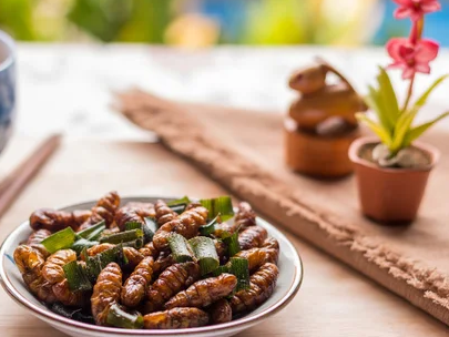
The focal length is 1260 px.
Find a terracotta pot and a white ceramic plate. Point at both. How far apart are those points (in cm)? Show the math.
Terracotta pot: pixel (390, 185), depth: about 59.9 cm
White ceramic plate: pixel (145, 335), depth: about 49.0 cm
Gap in the image plane: about 13.0 cm
Depth gap = 59.9 - 49.0 = 10.9 cm
Straight-line distance = sqrt(gap in the image plane^2 + depth gap^2) = sqrt(13.0^2 + 10.9^2) = 17.0 cm
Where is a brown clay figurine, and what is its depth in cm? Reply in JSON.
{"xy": [322, 122], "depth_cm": 65.3}
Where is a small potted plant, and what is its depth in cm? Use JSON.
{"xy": [394, 121], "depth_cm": 60.2}
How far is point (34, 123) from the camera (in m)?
0.776
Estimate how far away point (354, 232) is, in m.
0.593
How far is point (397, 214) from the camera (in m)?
0.606
